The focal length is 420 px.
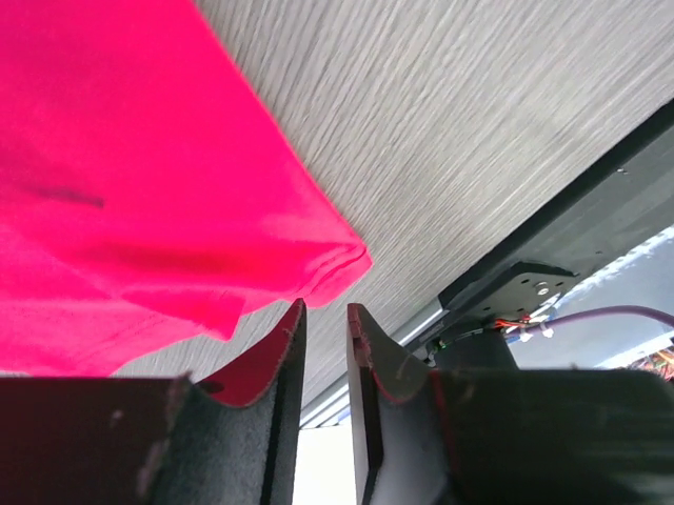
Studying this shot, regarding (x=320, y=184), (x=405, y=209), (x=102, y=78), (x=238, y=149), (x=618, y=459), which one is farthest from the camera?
(x=405, y=209)

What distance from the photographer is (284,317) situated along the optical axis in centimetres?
12.5

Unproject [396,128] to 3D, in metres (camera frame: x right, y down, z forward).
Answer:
(0.023, -0.049, 0.162)

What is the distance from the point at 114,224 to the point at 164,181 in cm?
3.2

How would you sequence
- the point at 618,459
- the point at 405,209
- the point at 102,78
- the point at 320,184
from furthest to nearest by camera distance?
the point at 405,209 → the point at 320,184 → the point at 102,78 → the point at 618,459

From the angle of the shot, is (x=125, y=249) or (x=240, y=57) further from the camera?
(x=125, y=249)

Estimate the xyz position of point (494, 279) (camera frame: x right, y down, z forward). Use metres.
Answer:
(0.115, 0.018, 0.304)

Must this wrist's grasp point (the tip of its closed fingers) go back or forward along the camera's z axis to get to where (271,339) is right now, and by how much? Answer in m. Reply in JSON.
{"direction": "back", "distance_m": 0.046}

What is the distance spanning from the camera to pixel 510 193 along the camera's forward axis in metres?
0.217

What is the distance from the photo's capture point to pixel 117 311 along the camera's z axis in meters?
0.210

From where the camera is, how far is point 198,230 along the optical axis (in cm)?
18.1

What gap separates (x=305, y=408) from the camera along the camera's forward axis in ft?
1.599

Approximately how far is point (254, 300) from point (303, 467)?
41.2 cm

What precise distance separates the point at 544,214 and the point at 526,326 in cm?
17.0

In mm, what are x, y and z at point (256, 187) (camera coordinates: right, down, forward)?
(-33, -27, 168)

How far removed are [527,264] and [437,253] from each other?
87 mm

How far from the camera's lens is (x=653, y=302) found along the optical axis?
427 millimetres

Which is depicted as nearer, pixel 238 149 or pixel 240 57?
pixel 240 57

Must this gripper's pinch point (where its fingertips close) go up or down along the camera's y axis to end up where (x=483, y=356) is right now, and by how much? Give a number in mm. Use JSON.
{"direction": "down", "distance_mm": 61}

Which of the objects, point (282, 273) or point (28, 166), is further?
point (282, 273)

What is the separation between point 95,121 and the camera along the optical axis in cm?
12.8

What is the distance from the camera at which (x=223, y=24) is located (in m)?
0.115

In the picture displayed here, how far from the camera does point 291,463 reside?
7.9 centimetres

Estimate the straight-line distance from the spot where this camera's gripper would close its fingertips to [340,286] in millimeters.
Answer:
98

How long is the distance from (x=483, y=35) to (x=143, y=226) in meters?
0.147

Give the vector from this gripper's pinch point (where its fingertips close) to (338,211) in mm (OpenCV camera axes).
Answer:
(4, -38, 47)

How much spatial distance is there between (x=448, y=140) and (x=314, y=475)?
0.513m
